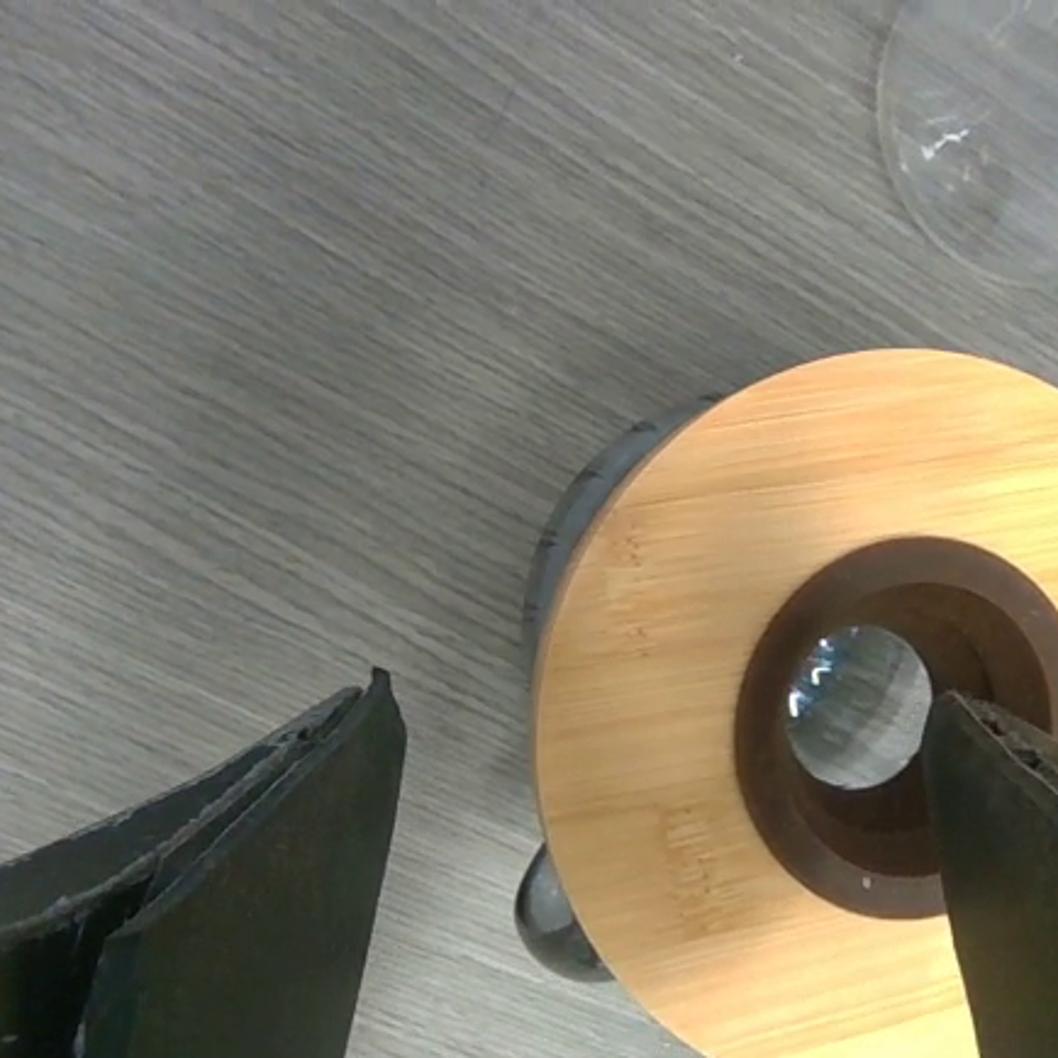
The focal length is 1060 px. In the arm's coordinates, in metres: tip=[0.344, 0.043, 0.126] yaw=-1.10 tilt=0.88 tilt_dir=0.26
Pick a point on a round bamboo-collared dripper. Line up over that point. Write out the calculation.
Round bamboo-collared dripper: at (681, 610)
Going straight down, the gripper lands at: (656, 711)
Gap right in the picture: about 0.004 m
Gap up in the picture: about 0.015 m
Picture right, in the arm's axes = (cos(yaw), sin(yaw)) = (cos(-1.10), sin(-1.10)) = (0.454, -0.891)
Picture up, in the arm's axes = (-sin(yaw), cos(yaw)) = (0.891, 0.454)
Move = gap right * picture right + gap up * picture up = 0.004 * (0.454, -0.891) + 0.015 * (0.891, 0.454) = (0.015, 0.003) m
New position = tip + move = (0.344, 0.043) + (0.015, 0.003) = (0.359, 0.046) m
Distance to move = sqrt(0.015^2 + 0.003^2) = 0.015 m
Lined up before moving (within 0.02 m)? 0.015 < 0.02, so yes
